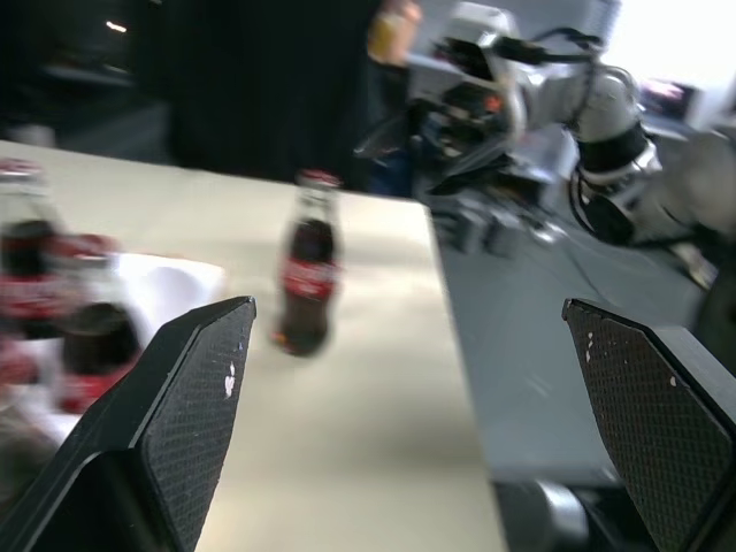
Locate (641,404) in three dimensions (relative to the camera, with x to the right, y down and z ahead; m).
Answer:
(0.046, 0.021, 0.075)

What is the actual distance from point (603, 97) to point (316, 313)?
308mm

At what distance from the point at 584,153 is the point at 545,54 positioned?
11.4 centimetres

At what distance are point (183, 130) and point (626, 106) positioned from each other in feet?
2.454

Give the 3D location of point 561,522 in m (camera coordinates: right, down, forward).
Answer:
(0.191, 0.242, 0.441)

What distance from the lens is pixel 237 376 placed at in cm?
8.8

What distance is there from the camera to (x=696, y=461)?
0.063 m

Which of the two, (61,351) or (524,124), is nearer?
(61,351)

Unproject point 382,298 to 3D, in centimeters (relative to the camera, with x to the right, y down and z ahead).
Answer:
(1.7, 2.5, 53.5)

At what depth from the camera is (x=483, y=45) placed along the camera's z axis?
0.336m

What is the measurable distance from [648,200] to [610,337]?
38.3 centimetres

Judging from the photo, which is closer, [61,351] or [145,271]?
[61,351]

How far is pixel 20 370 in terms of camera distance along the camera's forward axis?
10.47 inches

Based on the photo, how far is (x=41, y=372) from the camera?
267mm

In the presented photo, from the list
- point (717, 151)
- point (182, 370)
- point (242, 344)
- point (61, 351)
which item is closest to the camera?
point (182, 370)

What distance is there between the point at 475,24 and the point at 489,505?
365 mm

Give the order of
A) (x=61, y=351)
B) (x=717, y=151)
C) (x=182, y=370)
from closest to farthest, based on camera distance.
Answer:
(x=182, y=370)
(x=61, y=351)
(x=717, y=151)

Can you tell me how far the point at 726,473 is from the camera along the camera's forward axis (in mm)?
58

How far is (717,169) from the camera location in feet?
1.149

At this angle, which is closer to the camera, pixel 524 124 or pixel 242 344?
pixel 242 344

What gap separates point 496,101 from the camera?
1.203 feet

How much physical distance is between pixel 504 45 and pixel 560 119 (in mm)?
90

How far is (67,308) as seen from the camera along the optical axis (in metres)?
0.240
